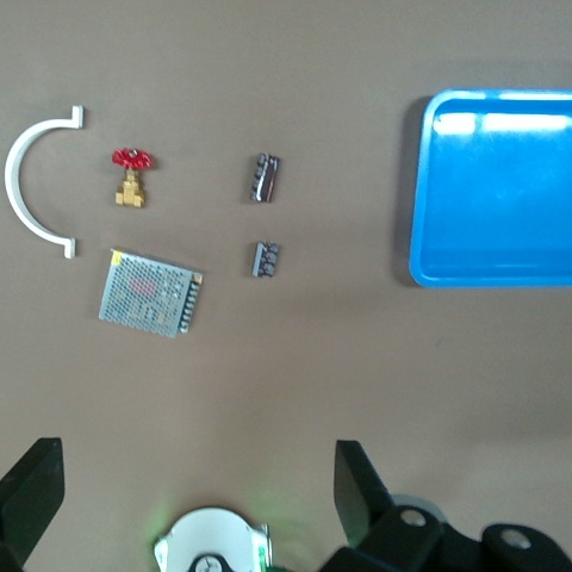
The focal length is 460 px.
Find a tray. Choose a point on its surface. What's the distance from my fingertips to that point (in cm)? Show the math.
Where the fingertips would meet: at (198, 465), depth ≈ 16.4 cm
Tray: at (511, 191), depth ≈ 65.6 cm
Ahead = object depth - fingertip depth = 65.6 - 16.4 = 49.2 cm
Right of the fingertips ≈ 41.7 cm
Down from the fingertips ≈ -20.5 cm
Total distance = √(ahead² + right² + down²) = √(49.2² + 41.7² + (-20.5)²) = 67.7 cm
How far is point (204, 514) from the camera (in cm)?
75.4
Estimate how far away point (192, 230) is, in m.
0.65
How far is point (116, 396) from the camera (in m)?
0.71
